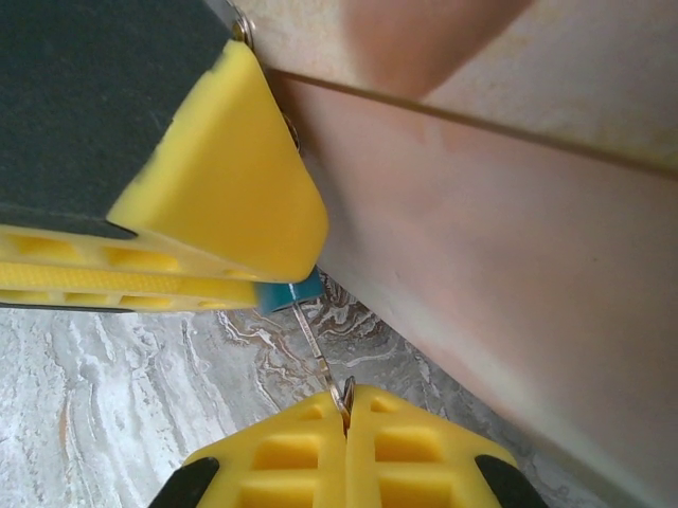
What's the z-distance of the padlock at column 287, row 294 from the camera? Depth: 3.4 inches.
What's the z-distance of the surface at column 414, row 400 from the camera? It's 6.0 inches away.
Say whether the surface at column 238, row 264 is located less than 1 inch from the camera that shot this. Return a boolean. false
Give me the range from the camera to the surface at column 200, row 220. 2.3 inches, roughly.
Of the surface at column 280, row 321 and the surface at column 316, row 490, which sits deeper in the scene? The surface at column 280, row 321 is further.
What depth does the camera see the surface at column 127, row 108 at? Somewhere near 2.1 inches.
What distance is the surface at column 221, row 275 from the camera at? 2.9 inches from the camera.
